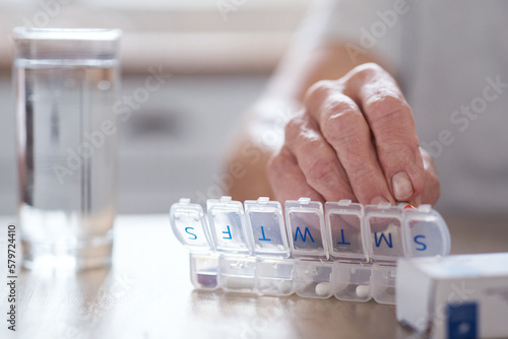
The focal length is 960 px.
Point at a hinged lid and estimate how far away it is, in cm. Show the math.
Location: (306, 228)
Endpoints: (299, 199), (313, 258)
Apparent span = sqrt((313 - 299)**2 + (258 - 199)**2) = 61 px
Actual span ~ 3.2 cm
Depth = focal length * actual span / apparent span = 960 * 3.2 / 61 = 50.4 cm
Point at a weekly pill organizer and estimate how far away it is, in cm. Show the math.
Location: (304, 246)
Endpoints: (176, 235), (448, 248)
Apparent span = sqrt((448 - 176)**2 + (248 - 235)**2) = 272 px
Actual span ~ 14.7 cm
Depth = focal length * actual span / apparent span = 960 * 14.7 / 272 = 51.9 cm
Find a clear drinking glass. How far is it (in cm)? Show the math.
Location: (65, 143)
Endpoints: (65, 29), (67, 265)
Apparent span = sqrt((67 - 65)**2 + (265 - 29)**2) = 236 px
Actual span ~ 14.7 cm
Depth = focal length * actual span / apparent span = 960 * 14.7 / 236 = 59.8 cm
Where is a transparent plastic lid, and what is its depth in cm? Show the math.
Location: (345, 230)
Endpoints: (339, 201), (352, 259)
Apparent span = sqrt((352 - 339)**2 + (259 - 201)**2) = 59 px
Actual span ~ 3.1 cm
Depth = focal length * actual span / apparent span = 960 * 3.1 / 59 = 50.4 cm
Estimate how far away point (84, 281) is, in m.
0.568
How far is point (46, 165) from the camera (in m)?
0.597
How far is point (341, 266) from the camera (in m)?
0.515
